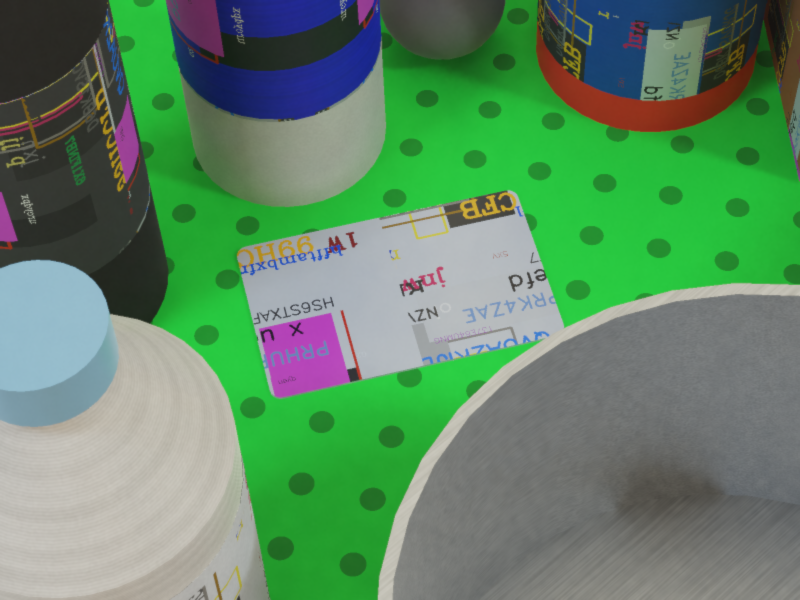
- the depth at the card @ 396,293?
- 55 cm
- Can you see whether the surface at 764,113 or the surface at 797,524 is farther from the camera?
- The surface at 764,113
- Say the depth of the surface at 306,464.
- 52 cm
